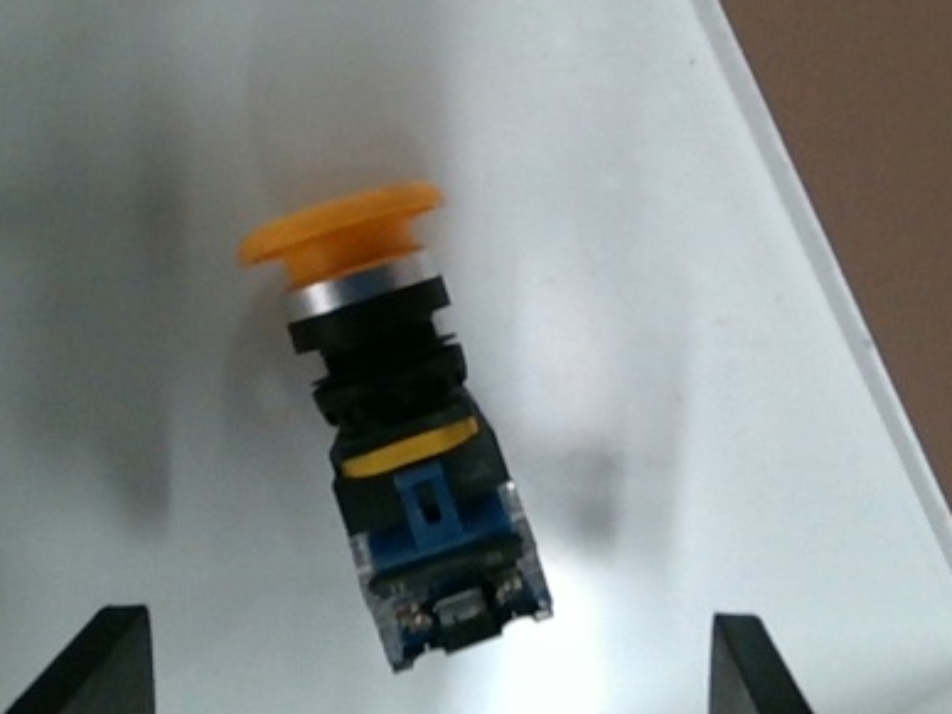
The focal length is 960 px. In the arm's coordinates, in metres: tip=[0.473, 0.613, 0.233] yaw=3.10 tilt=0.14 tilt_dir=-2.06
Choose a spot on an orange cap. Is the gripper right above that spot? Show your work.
Orange cap: pixel (362, 230)
Spot straight below the gripper: (440, 622)
Offset right in the picture: about -0.013 m
Offset up in the picture: about 0.071 m
Picture right, in the arm's axes = (cos(yaw), sin(yaw)) = (cos(3.10), sin(3.10)) = (-0.999, 0.042)
Picture up, in the arm's axes = (-sin(yaw), cos(yaw)) = (-0.042, -0.999)
Move = offset right * picture right + offset up * picture up = -0.013 * (-0.999, 0.042) + 0.071 * (-0.042, -0.999) = (0.010, -0.071) m
Goal = tip + move = (0.473, 0.613) + (0.010, -0.071) = (0.483, 0.542) m
Length of the move = sqrt(0.010^2 + (-0.071)^2) = 0.072 m
Lined up (within 0.02 m)? 0.072 >= 0.02, so no
